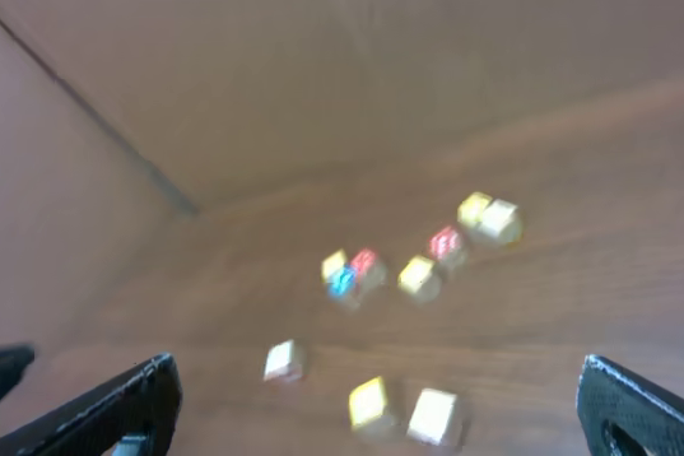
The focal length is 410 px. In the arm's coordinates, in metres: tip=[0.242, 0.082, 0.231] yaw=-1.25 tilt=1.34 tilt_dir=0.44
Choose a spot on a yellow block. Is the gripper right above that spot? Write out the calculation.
Yellow block: pixel (371, 404)
Where the gripper would land: below the picture
Offset right in the picture ≈ -0.124 m
Offset up in the picture ≈ 0.122 m
Picture right, in the arm's axes = (cos(yaw), sin(yaw)) = (cos(-1.25), sin(-1.25)) = (0.315, -0.949)
Picture up, in the arm's axes = (-sin(yaw), cos(yaw)) = (0.949, 0.315)
Move = offset right × picture right + offset up × picture up = -0.124 × (0.315, -0.949) + 0.122 × (0.949, 0.315) = (0.077, 0.156) m
Target = tip + move = (0.242, 0.082) + (0.077, 0.156) = (0.319, 0.238) m
Distance to move = √(0.077² + 0.156²) = 0.174 m
Lined up (within 0.02 m)? 0.174 ≥ 0.02, so no
